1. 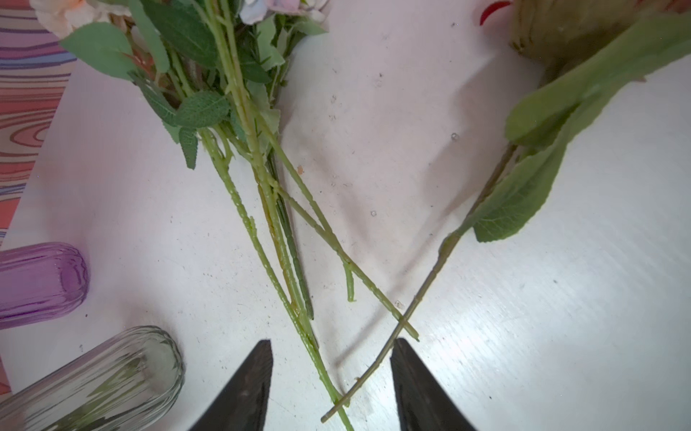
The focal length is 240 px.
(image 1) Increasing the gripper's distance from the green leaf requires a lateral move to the right.
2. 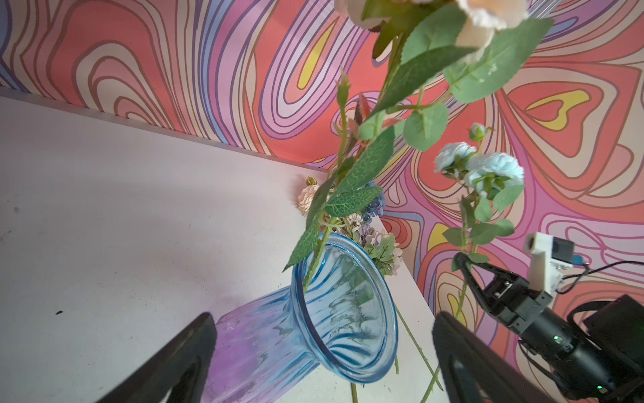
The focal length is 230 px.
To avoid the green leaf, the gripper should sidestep left.
